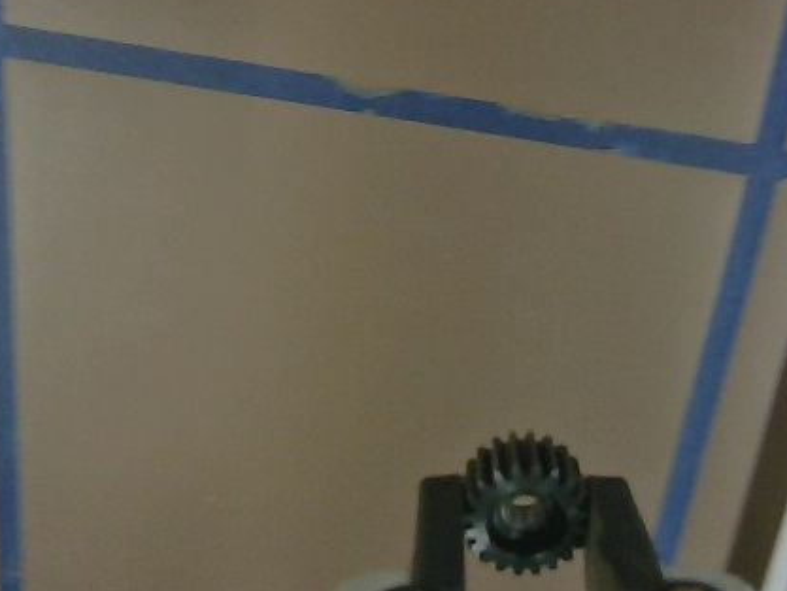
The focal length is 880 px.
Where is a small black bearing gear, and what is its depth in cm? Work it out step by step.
Pixel: (527, 518)
Edge pixels: (525, 437), (525, 569)
Size in the image = 569 - 437 = 132 px
Real size ≈ 2.1 cm
Depth = focal length * real size / size in the image = 880 * 2.1 / 132 = 14.0 cm
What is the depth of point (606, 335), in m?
0.289
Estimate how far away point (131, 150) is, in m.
0.274
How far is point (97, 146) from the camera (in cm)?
27.4
